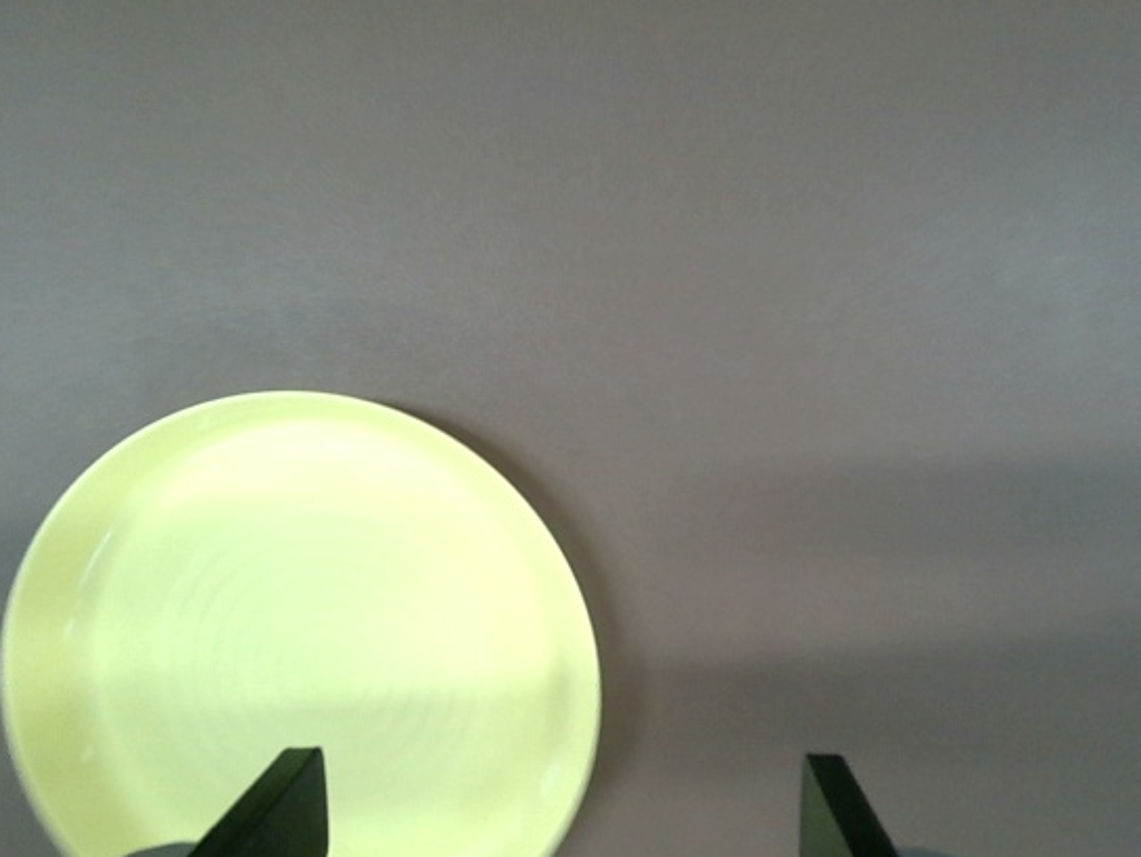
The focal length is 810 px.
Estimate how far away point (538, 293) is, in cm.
24.9
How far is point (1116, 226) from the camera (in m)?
0.244
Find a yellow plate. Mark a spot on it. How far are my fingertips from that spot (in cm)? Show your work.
Where the fingertips would meet: at (572, 774), depth ≈ 16.4 cm
Yellow plate: at (274, 571), depth ≈ 25.1 cm
Forward = object depth − fingertip depth = 25.1 − 16.4 = 8.7 cm
Right of the fingertips ≈ -9.9 cm
Down from the fingertips ≈ -3.1 cm
Distance = √(forward² + right² + down²) = √(8.7² + (-9.9)² + (-3.1)²) = 13.5 cm
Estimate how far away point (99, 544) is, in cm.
24.7
